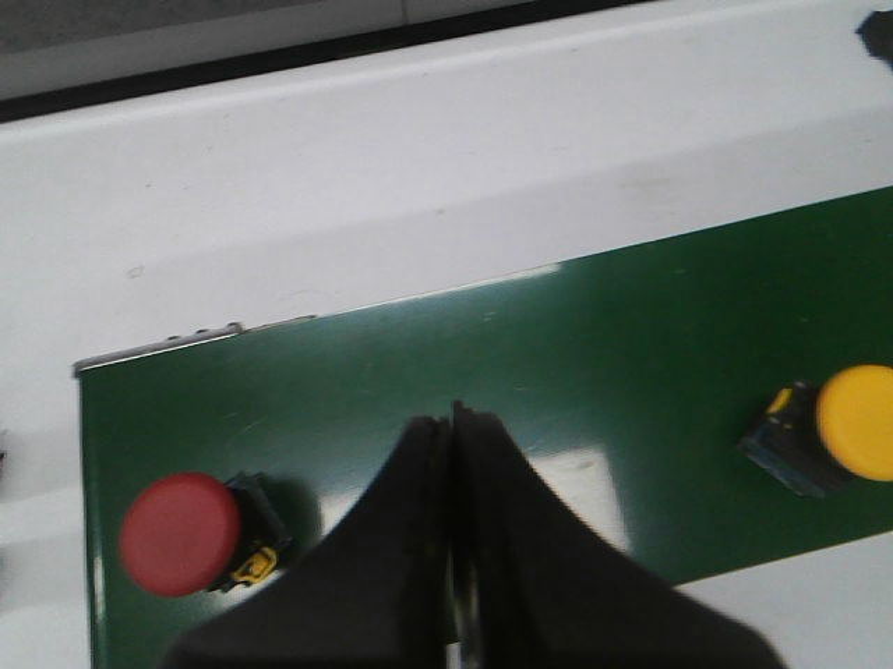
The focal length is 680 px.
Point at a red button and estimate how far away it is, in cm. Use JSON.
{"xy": [182, 528], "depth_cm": 22.2}
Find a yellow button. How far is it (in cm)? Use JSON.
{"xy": [857, 397], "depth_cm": 22.1}
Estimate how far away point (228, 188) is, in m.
0.411
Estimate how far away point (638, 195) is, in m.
0.400
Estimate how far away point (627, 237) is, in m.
0.392
